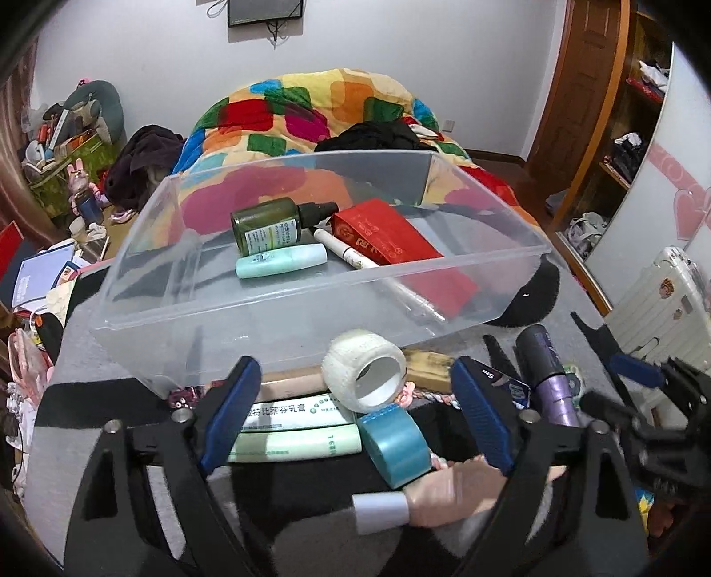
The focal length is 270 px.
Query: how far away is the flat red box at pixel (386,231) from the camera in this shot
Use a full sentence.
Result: From the lens, the flat red box at pixel (386,231) is about 220 millimeters away.
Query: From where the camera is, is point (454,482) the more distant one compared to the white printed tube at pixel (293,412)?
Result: No
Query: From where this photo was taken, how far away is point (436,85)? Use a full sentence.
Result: The range from the camera to point (436,85) is 1406 millimeters.
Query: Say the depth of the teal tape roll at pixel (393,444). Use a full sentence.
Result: Looking through the camera, the teal tape roll at pixel (393,444) is about 94 millimeters away.
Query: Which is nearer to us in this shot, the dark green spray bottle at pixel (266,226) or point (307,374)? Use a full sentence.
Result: Between the dark green spray bottle at pixel (266,226) and point (307,374), the lens is nearest to point (307,374).
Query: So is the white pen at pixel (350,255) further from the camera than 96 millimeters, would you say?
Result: Yes
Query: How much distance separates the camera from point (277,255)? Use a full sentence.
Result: In camera coordinates, point (277,255) has a depth of 200 millimeters.
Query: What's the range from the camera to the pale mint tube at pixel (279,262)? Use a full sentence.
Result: The depth of the pale mint tube at pixel (279,262) is 198 millimeters.
